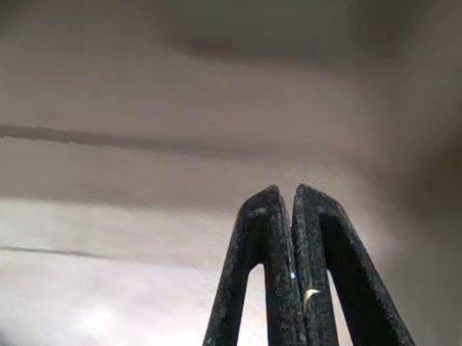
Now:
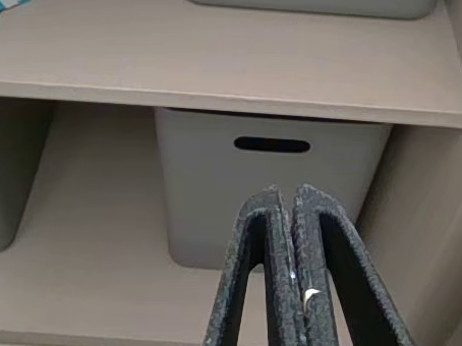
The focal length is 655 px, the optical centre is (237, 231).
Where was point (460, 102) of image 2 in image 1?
out of view
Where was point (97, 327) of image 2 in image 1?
[93, 121]
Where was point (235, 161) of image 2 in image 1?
out of view
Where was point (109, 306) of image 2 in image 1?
[105, 99]
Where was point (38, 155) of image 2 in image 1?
out of view
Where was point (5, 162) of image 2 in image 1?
out of view
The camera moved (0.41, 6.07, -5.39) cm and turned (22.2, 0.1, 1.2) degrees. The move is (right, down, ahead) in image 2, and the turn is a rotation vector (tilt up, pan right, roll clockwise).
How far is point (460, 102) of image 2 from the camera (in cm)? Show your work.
Same point in image 1: out of view, so can't triangulate
Depth ≈ 56.7 cm
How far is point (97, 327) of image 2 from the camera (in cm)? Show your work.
Same point in image 1: (93, 121)
Lens distortion: small
Corrected for the turn = (93, 121) rotated by (-22.2, -0.1, -1.2) degrees = (91, 381)
Parallax in y = 381 - 327 = 54 px
Pixels from centre = 381 - 231 = 150 px
Depth = (focal length · move down - pixels from centre · move ahead) / parallax = (655 · 6.07 - 150 · (-5.39)) / 54 = (3975.85 - (-808.5)) / 54 = 4784.35 / 54 = 88.6 cm
